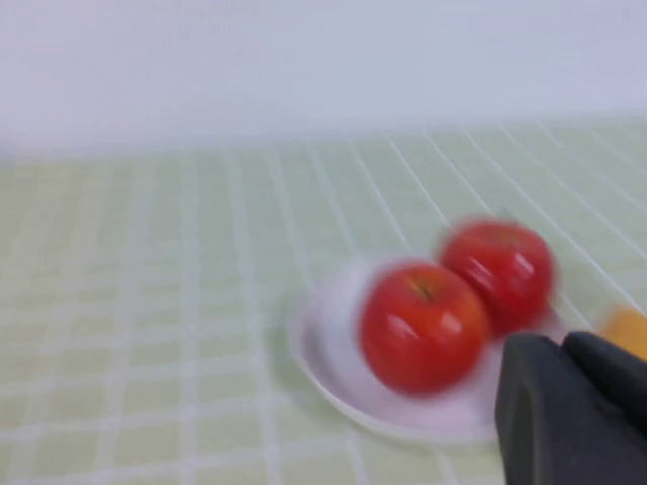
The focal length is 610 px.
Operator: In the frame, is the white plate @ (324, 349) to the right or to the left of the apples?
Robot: left
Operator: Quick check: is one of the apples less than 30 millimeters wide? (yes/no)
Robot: no
